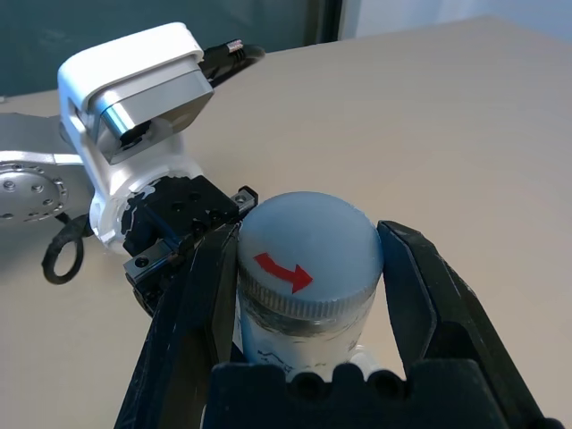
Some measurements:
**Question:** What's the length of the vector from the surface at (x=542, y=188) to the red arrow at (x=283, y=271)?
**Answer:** 50.5 cm

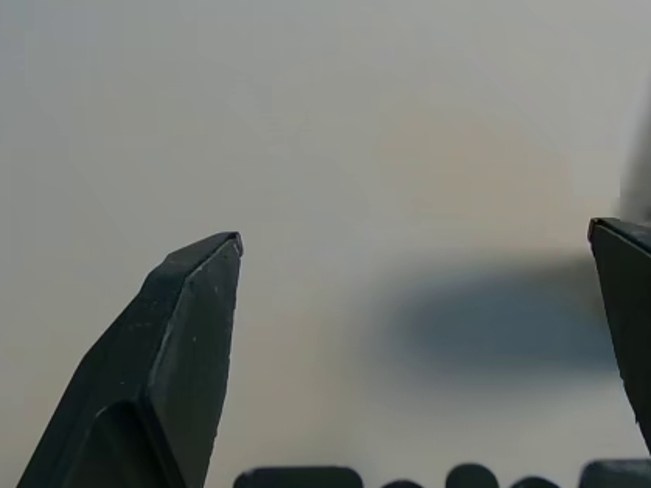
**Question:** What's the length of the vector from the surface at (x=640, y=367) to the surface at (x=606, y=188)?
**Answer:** 17.9 cm

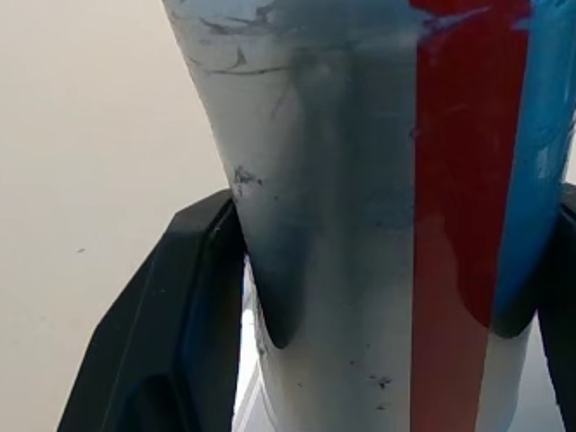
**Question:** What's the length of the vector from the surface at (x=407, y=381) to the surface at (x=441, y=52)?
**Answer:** 6.1 cm

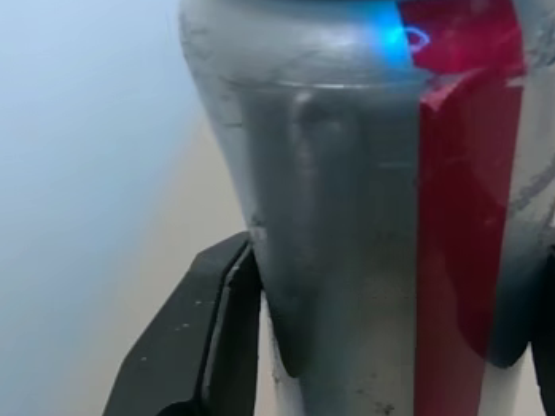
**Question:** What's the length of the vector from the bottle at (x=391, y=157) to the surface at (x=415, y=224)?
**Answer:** 1.1 cm

